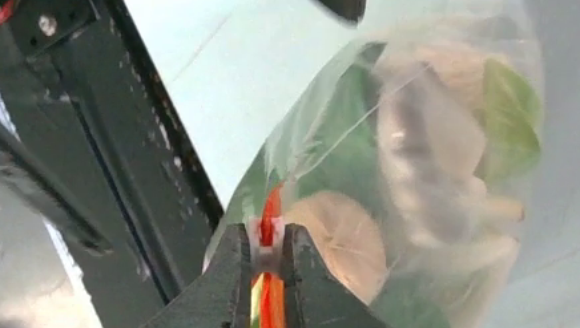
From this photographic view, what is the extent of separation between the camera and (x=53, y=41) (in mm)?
452

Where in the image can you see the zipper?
[268,255]

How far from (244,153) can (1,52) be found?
0.748 ft

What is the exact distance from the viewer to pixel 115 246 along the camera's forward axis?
0.446 metres

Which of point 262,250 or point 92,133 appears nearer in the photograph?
point 262,250

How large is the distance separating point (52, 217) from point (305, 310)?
6.8cm

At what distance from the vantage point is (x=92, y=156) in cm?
45.0

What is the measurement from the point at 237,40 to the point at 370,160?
0.227 metres

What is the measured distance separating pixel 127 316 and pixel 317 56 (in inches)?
9.77

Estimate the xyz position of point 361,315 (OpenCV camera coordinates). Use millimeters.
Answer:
(11, 23, 87)

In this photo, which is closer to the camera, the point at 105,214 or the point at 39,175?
the point at 39,175

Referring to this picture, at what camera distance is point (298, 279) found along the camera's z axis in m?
0.102

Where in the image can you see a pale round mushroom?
(345, 238)

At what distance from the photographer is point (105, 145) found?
1.475 ft

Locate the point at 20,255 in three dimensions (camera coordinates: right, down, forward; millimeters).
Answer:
(-224, 76, 467)

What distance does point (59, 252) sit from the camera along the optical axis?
45.8 centimetres

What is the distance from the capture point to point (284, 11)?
0.419 metres

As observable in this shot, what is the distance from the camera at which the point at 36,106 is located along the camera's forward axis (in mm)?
461

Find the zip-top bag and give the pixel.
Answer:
(450, 113)

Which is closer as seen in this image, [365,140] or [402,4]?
[365,140]
